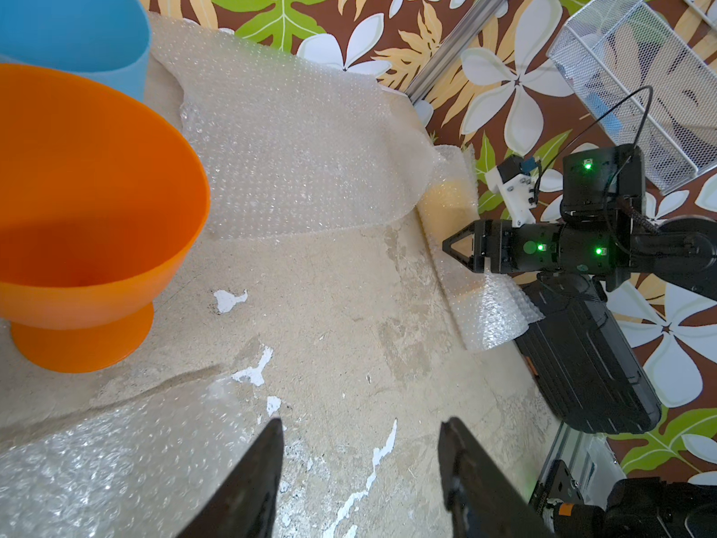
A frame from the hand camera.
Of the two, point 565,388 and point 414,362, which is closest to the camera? point 414,362
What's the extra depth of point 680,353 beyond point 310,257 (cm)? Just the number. 14.2
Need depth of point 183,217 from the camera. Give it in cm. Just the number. 14.1
